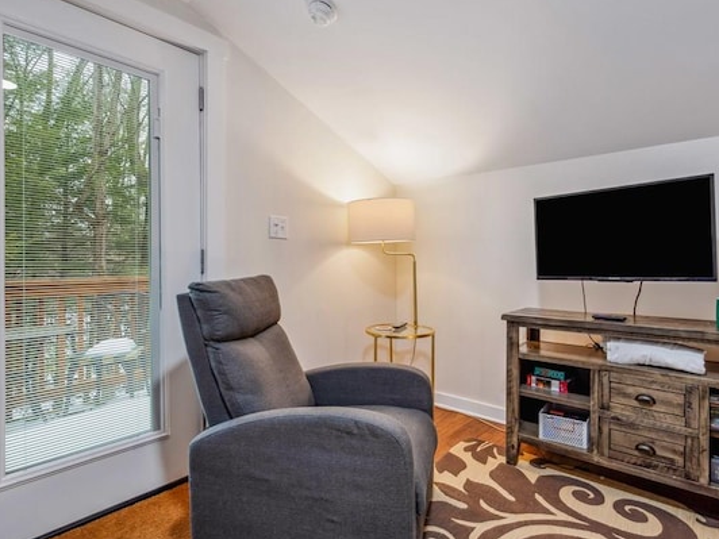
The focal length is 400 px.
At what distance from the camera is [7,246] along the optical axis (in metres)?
1.44

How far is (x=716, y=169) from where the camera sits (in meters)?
1.81

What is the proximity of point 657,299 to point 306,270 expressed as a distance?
185 centimetres

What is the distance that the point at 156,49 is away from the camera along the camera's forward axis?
1778 millimetres

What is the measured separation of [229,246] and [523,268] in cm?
167

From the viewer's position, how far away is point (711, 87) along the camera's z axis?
162 cm

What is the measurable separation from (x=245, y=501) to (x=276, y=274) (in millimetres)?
1191

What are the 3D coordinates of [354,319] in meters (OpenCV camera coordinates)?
(-0.03, 0.33, 2.68)

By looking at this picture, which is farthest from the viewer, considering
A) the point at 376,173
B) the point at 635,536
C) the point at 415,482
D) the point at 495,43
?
the point at 376,173

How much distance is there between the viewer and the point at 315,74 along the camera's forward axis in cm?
212

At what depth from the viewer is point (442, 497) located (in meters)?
1.72

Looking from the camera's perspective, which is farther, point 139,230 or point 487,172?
point 487,172

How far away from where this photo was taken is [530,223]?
2348 mm

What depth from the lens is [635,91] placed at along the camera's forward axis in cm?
174

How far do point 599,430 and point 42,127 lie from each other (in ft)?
8.32

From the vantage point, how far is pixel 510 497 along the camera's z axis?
5.59 ft

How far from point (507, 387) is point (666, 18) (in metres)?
1.66

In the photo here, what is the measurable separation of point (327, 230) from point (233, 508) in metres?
1.59

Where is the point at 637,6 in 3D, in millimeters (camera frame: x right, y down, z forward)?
(1013, -960, 1428)

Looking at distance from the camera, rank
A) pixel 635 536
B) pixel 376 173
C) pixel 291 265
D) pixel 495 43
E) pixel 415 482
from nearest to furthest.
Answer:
1. pixel 415 482
2. pixel 635 536
3. pixel 495 43
4. pixel 291 265
5. pixel 376 173

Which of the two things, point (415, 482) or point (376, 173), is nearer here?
point (415, 482)

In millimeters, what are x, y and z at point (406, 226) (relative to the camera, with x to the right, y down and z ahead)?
(280, -257, 2376)
